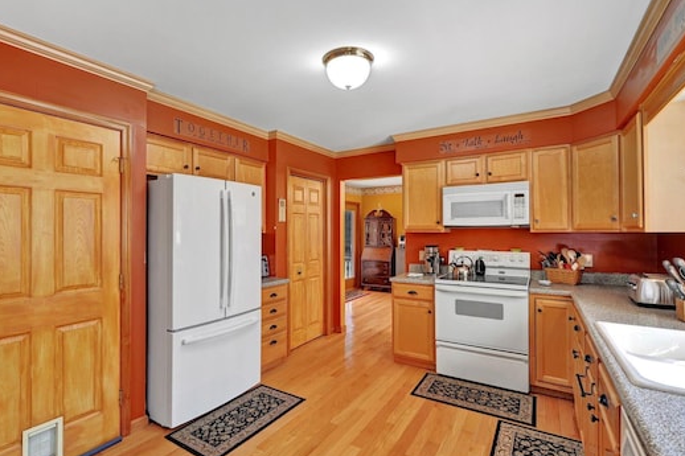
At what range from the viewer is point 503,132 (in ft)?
11.0

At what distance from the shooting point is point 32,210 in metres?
1.82

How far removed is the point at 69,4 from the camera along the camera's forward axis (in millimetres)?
1557

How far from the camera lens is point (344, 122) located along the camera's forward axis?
133 inches

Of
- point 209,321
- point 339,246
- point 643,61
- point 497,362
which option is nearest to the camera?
point 643,61

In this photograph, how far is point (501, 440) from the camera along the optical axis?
2250mm

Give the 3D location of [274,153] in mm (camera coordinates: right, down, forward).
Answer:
(-743, -805, 3667)

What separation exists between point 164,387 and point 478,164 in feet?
10.8

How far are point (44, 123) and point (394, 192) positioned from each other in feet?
21.1

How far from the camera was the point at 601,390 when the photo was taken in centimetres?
145

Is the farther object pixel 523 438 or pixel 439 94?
pixel 439 94

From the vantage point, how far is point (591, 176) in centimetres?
290

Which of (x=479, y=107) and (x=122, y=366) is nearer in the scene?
(x=122, y=366)

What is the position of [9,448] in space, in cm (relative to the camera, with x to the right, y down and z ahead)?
(-174, 116, 173)

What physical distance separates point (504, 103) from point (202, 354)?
3141mm

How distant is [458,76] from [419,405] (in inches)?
97.5

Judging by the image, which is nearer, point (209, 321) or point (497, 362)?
point (209, 321)

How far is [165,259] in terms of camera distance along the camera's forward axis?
232 cm

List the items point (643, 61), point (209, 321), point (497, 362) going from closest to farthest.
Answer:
point (643, 61) → point (209, 321) → point (497, 362)

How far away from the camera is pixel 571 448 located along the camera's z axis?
7.04ft

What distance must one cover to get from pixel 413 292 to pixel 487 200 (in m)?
1.14

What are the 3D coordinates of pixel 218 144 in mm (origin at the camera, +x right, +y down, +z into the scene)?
(-1166, -785, 3159)

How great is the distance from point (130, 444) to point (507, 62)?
136 inches
